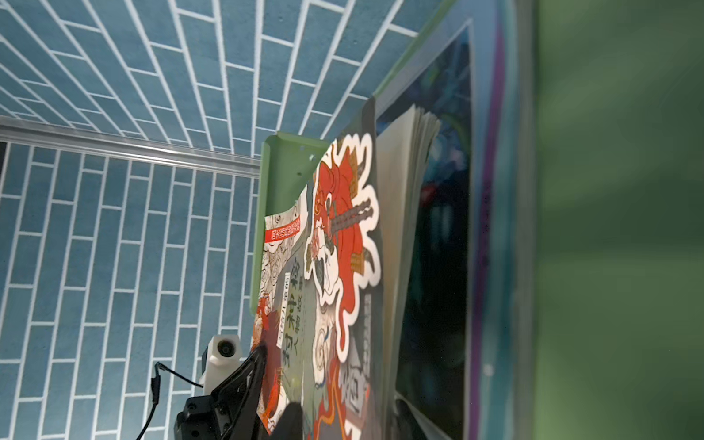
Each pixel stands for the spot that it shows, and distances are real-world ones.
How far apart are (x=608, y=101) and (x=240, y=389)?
29.8 cm

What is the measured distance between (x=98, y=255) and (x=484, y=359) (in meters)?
0.722

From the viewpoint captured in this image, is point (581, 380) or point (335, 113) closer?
point (581, 380)

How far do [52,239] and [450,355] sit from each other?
2.463ft

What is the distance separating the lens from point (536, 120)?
0.108 metres

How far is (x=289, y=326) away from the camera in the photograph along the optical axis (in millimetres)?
194

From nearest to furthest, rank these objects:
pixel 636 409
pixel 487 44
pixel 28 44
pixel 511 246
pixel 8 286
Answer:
pixel 636 409
pixel 511 246
pixel 487 44
pixel 28 44
pixel 8 286

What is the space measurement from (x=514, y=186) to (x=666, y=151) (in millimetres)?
37

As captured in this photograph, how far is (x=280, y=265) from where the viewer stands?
0.775 ft

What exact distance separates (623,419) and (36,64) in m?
0.629

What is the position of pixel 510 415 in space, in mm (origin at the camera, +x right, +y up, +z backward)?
(51, -59, -94)

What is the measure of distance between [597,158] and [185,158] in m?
0.703

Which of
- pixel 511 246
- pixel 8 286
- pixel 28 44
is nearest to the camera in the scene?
pixel 511 246

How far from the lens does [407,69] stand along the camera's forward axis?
18.2 centimetres

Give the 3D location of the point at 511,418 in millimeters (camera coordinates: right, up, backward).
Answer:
(51, -59, -93)

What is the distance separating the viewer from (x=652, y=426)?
0.068m

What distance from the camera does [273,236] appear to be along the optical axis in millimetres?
272

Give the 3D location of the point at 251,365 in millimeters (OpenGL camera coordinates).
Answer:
(-89, -120, -250)

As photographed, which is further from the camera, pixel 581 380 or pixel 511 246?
pixel 511 246

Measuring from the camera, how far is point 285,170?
35.0cm

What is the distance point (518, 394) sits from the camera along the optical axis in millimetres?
94

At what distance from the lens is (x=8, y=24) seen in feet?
1.090
